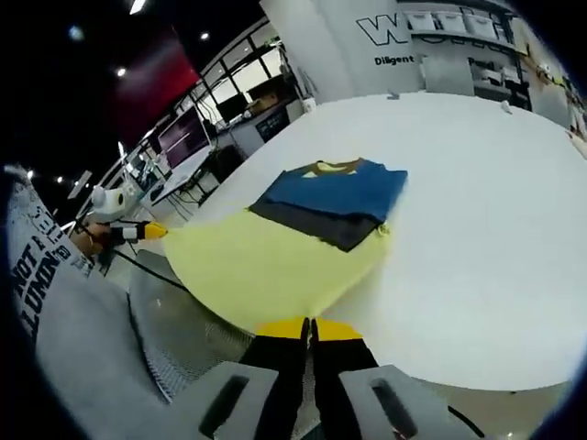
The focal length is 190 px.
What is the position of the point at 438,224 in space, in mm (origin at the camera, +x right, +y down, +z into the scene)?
(131, -4, 154)

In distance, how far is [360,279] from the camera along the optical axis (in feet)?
0.490

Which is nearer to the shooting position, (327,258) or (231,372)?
(231,372)

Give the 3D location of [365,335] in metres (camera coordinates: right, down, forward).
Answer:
(0.046, 0.079, 0.123)

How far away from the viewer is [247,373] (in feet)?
0.173

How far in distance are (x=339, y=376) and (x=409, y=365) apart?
0.092 m

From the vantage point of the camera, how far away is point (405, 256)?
14.8cm

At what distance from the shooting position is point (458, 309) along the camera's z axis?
0.356 feet

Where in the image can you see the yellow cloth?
[262,261]

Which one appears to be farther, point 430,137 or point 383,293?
point 430,137

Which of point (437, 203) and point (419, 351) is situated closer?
point (419, 351)

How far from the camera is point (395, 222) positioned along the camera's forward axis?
0.555ft

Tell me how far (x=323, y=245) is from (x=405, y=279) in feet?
0.260

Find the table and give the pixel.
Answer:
(478, 211)

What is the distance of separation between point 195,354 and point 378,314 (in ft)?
0.566

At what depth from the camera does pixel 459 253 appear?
13.2 cm

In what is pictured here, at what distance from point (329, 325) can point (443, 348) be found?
3.89 inches

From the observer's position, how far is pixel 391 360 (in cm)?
10.6

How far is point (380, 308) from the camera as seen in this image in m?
0.131
